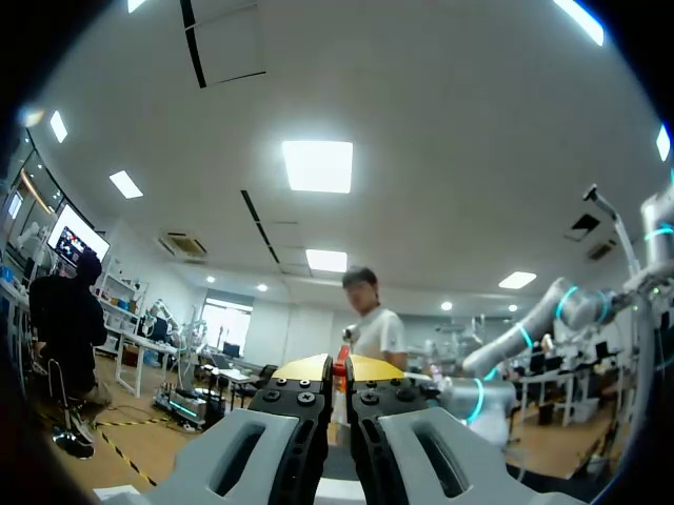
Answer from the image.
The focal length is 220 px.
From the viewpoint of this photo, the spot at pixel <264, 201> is 92 inches away.
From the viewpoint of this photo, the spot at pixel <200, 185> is 83 inches away.
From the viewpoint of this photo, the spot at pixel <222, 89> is 45 inches away.
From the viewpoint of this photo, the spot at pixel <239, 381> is 72 inches away.
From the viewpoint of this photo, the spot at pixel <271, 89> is 47 inches away.
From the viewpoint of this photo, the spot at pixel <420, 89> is 45 inches away.
